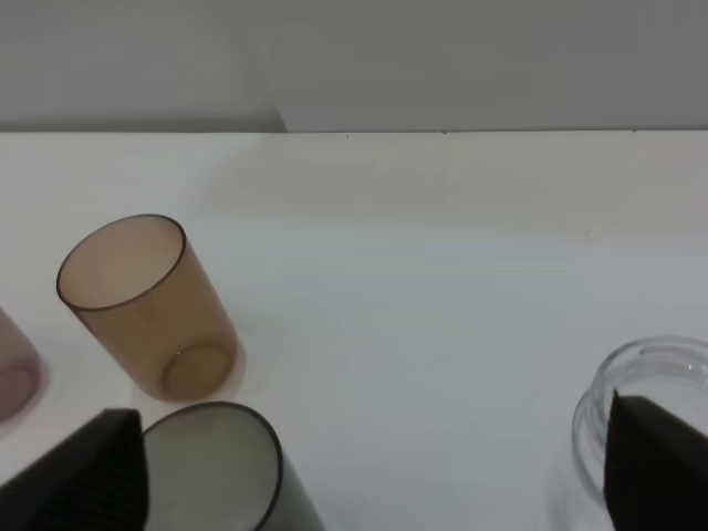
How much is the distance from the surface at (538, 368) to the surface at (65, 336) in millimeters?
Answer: 305 mm
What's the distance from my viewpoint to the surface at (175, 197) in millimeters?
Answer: 531 mm
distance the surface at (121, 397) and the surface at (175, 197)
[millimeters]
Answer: 186 mm
